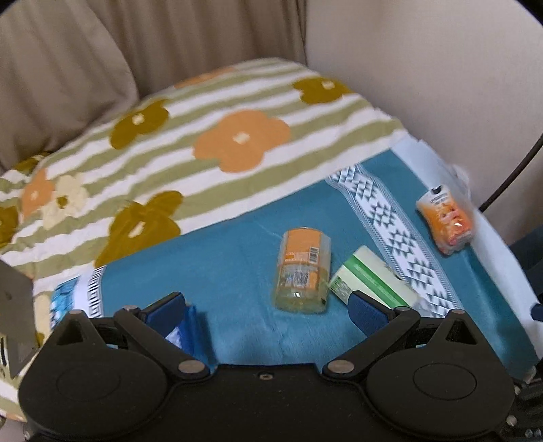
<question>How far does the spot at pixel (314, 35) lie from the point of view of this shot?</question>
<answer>94.1 cm</answer>
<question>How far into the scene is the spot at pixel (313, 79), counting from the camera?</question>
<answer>85.8 cm</answer>
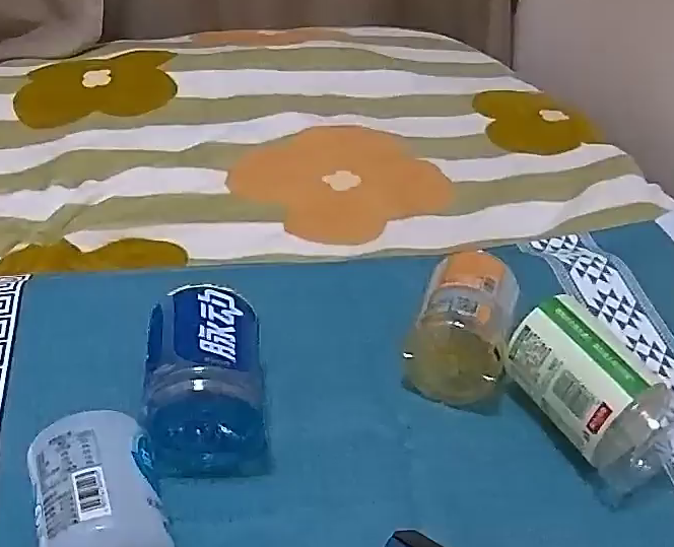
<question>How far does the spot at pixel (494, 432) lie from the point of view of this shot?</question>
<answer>42.8 cm</answer>
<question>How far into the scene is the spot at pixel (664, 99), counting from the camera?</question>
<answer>118.3 cm</answer>
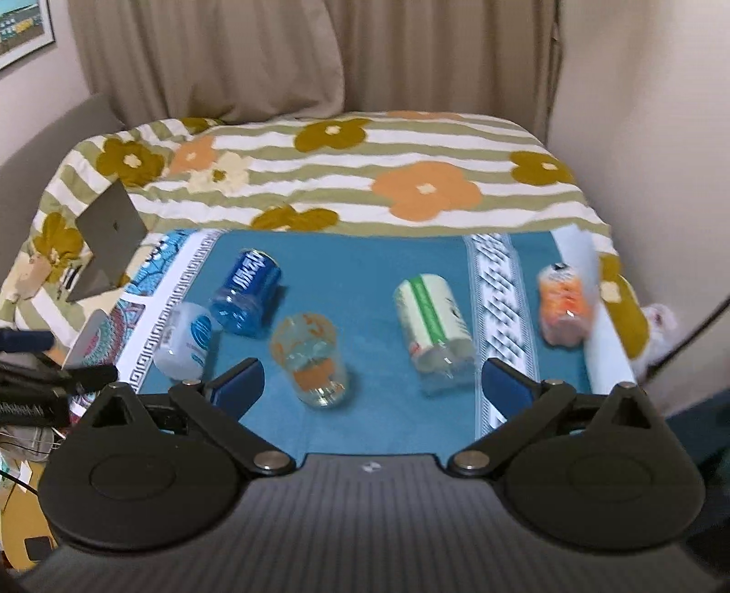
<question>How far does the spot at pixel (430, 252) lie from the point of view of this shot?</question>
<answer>46.1 cm</answer>
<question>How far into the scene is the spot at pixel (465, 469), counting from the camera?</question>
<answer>5.4 cm</answer>
